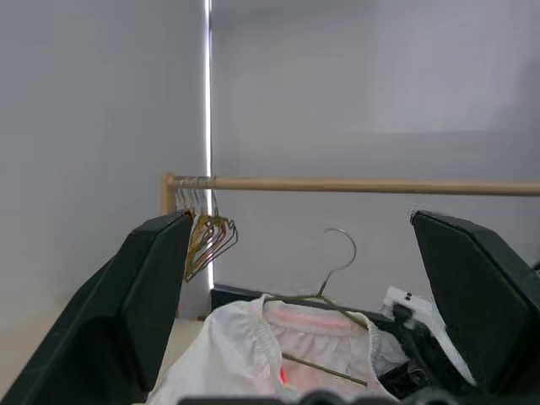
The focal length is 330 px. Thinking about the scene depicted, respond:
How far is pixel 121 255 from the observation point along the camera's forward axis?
7.1 cm

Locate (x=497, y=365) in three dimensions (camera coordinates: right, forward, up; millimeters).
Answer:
(46, 68, -33)

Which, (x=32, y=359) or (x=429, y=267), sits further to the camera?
(x=429, y=267)

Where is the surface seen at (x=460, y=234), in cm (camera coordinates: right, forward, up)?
(4.6, 8.1, -0.8)

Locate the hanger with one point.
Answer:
(321,294)

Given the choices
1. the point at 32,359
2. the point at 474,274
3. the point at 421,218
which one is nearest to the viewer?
the point at 32,359

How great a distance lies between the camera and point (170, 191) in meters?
0.851

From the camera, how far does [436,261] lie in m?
0.094

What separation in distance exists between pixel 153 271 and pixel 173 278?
0.015 meters

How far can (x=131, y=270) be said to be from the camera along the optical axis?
0.067 meters

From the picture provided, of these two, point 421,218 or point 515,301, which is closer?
point 515,301

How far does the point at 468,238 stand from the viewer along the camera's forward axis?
78 millimetres

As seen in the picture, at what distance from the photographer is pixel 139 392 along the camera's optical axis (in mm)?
74

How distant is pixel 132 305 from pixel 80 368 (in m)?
0.013

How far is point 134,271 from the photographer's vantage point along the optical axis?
0.067 metres

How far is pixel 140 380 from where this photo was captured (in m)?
0.070

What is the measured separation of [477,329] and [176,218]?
7.9 cm
